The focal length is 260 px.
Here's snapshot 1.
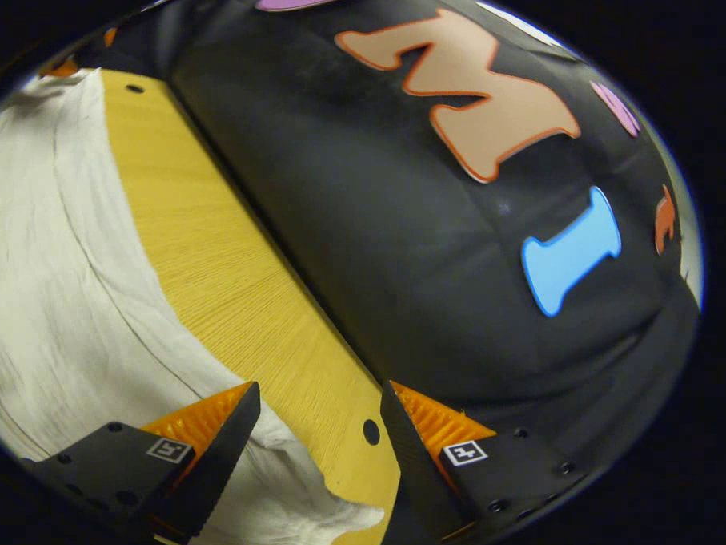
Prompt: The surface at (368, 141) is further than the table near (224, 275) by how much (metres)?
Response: 0.090

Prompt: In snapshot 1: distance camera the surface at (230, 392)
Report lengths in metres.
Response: 0.113

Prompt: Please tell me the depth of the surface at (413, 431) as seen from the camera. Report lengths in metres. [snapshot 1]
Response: 0.087

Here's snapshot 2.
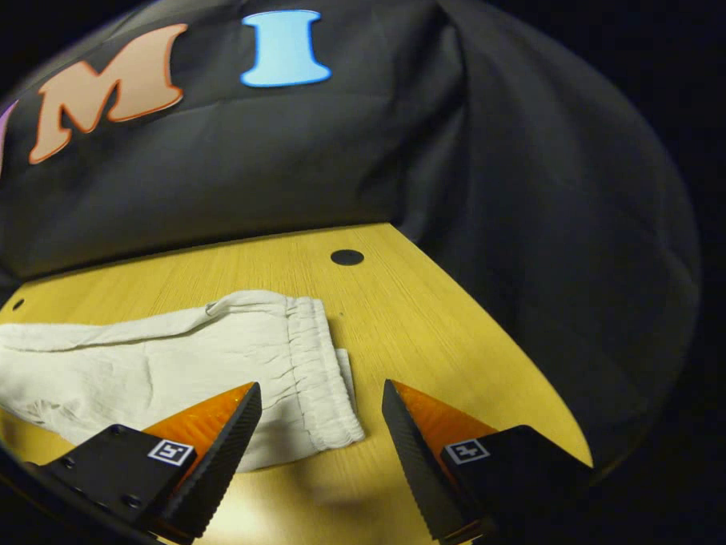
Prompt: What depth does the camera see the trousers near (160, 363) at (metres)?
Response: 0.180

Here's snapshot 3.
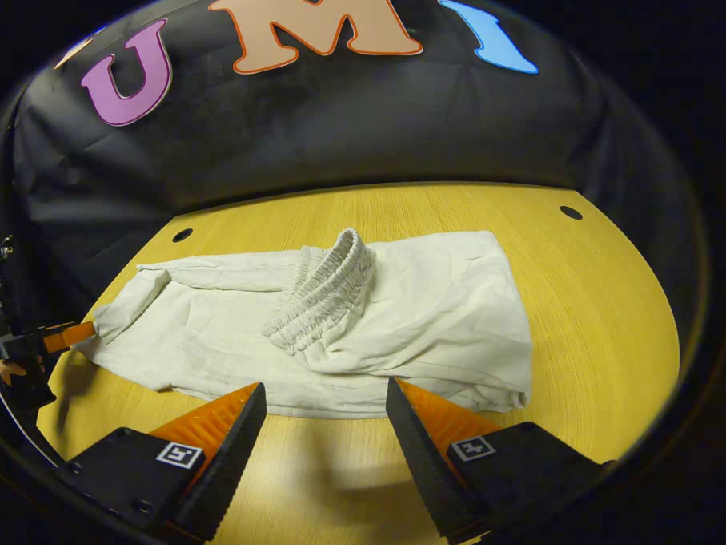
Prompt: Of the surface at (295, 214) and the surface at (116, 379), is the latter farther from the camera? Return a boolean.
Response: false

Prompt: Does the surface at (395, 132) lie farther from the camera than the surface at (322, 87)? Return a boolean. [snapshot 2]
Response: true

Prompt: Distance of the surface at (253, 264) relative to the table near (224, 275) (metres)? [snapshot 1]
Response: 0.074

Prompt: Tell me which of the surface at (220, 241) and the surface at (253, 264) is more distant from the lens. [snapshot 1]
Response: surface at (253, 264)

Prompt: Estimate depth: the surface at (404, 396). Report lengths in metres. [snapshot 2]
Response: 0.120

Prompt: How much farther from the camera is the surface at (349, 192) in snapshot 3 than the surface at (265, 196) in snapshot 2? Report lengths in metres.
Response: 0.076

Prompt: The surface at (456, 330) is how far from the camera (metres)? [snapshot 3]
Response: 0.192

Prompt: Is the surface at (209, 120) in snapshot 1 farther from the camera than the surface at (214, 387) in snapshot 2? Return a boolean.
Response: true

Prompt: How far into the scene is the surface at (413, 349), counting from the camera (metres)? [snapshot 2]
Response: 0.245

